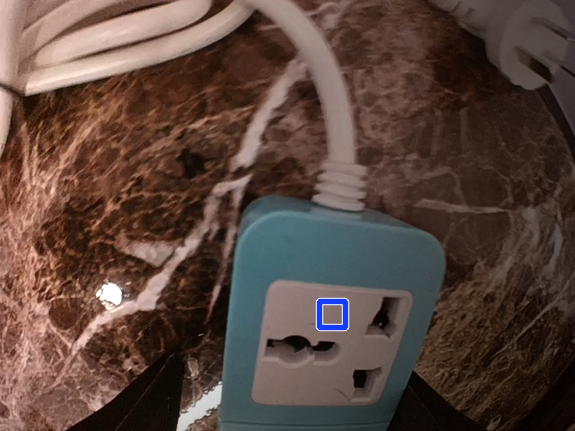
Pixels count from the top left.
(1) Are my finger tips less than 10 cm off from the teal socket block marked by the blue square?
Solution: yes
